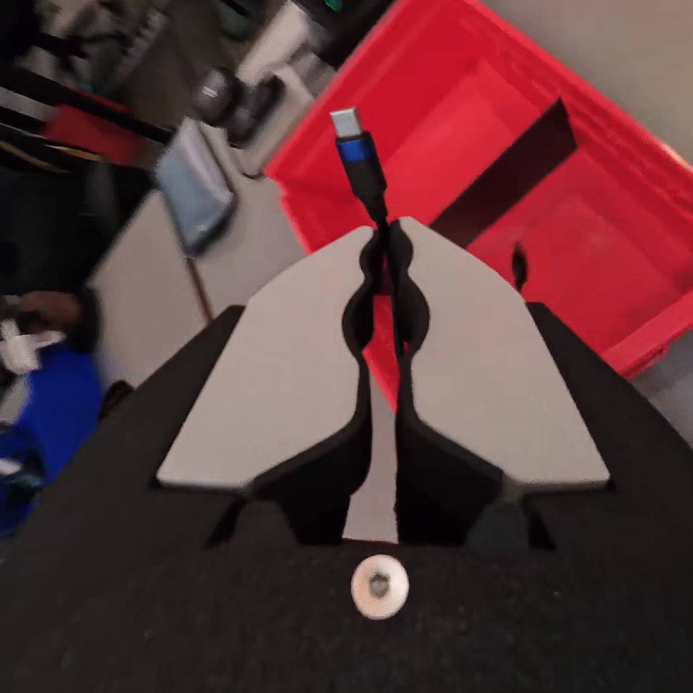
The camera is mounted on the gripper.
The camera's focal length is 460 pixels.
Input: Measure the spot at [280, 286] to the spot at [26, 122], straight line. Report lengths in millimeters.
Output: 3111
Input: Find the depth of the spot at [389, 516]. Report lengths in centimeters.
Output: 42.8
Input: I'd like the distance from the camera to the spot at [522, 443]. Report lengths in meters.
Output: 0.070
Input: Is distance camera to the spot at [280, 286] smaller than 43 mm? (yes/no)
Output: no
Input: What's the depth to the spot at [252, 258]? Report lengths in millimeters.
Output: 565
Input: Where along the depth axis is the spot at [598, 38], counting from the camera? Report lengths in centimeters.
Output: 30.9
